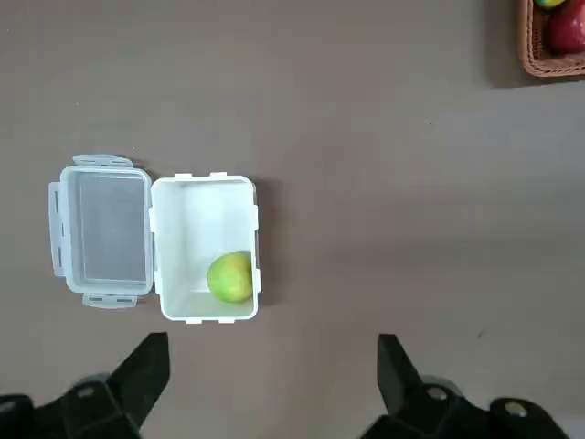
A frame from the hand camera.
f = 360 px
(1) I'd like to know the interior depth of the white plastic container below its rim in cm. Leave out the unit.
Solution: 9.8
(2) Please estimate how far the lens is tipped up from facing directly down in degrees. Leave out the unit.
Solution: 7
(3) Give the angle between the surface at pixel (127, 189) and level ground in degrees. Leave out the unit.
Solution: 0
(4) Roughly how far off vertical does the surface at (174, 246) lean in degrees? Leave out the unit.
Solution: 7
